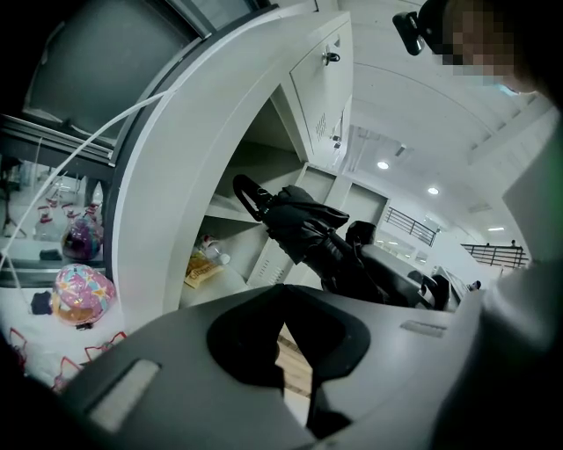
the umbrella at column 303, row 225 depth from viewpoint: 0.15 meters
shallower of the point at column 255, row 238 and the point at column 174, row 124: the point at column 174, row 124
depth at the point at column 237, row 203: 0.43 meters
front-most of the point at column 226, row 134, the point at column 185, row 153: the point at column 185, row 153
